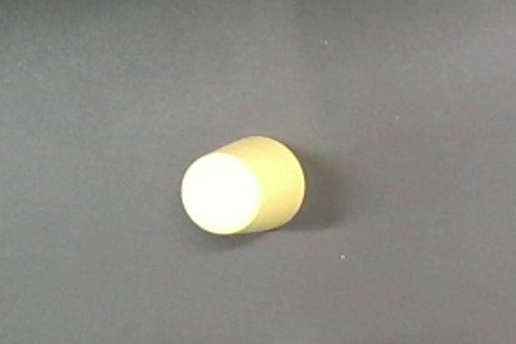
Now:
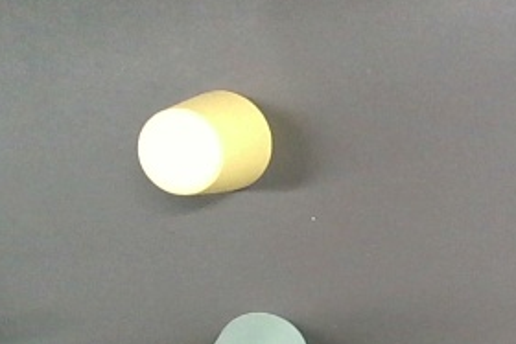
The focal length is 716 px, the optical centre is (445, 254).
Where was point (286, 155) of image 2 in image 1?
[318, 197]
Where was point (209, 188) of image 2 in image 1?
[246, 228]
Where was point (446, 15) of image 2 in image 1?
[470, 66]
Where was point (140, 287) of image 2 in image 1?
[178, 322]
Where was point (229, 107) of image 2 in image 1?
[266, 152]
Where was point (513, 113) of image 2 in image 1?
out of view
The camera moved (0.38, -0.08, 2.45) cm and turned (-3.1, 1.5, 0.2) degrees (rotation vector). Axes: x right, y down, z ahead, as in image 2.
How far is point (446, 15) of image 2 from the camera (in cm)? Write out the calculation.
Match in image 1: (470, 66)
Lens distortion: small
With the camera's turn undone = (470, 66) rotated by (3.1, -1.5, -0.2) degrees = (451, 24)
Parallax in y = 24 - 15 = 9 px, too small to triangulate
Estimated depth: about 52.4 cm
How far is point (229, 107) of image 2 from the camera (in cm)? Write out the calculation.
Match in image 1: (266, 152)
Lens distortion: small
With the camera's turn undone = (266, 152) rotated by (3.1, -1.5, -0.2) degrees = (244, 112)
Parallax in x = 244 - 229 = 15 px
Pixels from centre = 244 - 445 = -201 px
Depth = (focal length * move right - pixels from centre * move ahead) / parallax = (716 * 0.38 - (-201) * 2.45) / 15 = (272.08 - (-492.45)) / 15 = 764.53 / 15 = 51.0 cm
